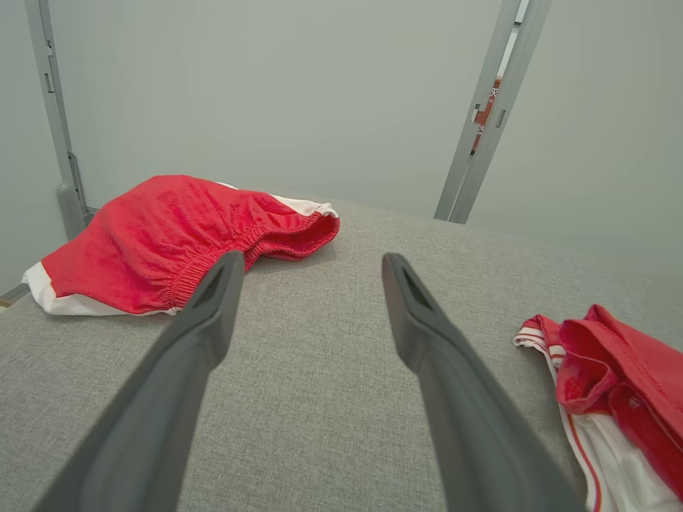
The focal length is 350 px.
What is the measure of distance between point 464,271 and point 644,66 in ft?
2.059

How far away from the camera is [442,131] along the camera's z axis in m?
0.766

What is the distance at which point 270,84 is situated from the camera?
74.8 cm

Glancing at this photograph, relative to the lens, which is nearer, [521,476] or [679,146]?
[521,476]

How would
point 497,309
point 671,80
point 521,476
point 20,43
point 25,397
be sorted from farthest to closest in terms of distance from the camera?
point 671,80
point 20,43
point 497,309
point 25,397
point 521,476

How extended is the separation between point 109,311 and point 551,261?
19.23 inches

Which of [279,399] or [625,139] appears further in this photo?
[625,139]

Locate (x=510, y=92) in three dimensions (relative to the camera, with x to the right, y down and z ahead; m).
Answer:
(0.336, -0.328, 0.715)

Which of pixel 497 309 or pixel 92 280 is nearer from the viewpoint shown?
pixel 92 280

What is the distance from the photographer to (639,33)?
641mm

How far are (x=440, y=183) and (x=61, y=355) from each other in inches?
30.35

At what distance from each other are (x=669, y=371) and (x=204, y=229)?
0.370m

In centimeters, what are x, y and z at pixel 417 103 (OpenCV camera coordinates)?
(15.9, -32.4, 74.3)

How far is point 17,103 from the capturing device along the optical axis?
543 mm

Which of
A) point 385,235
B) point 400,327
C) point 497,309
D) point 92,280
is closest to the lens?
point 400,327

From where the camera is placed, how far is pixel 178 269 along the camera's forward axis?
259 millimetres

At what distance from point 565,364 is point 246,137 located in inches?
30.31

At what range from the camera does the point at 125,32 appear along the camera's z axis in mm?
713

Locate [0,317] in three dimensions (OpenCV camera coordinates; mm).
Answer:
(-281, 52, 250)

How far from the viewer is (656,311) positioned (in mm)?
393

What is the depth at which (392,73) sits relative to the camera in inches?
28.28

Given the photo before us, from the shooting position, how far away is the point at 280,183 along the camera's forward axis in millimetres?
860

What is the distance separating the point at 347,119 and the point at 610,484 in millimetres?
724
